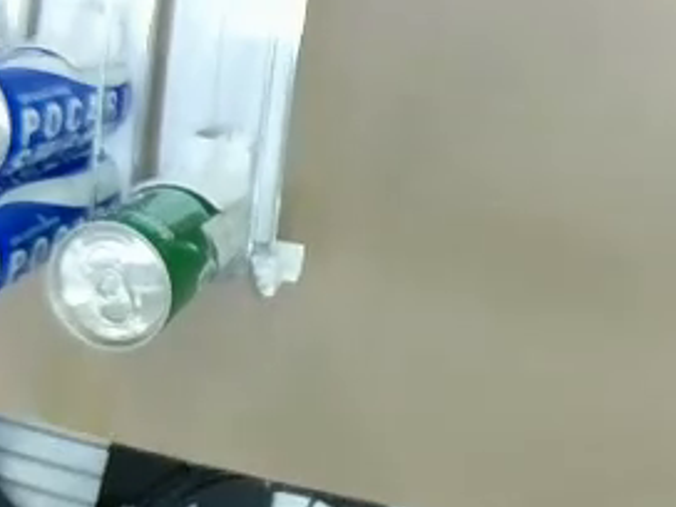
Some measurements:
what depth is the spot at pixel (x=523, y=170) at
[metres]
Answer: Around 0.442m.
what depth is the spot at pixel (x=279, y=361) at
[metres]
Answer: Around 0.492m.
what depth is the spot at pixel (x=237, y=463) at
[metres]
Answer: Around 0.514m.
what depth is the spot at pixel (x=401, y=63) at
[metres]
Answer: Around 0.438m.
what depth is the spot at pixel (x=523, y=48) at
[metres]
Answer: Around 0.426m.
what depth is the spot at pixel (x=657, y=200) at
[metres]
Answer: Around 0.434m.
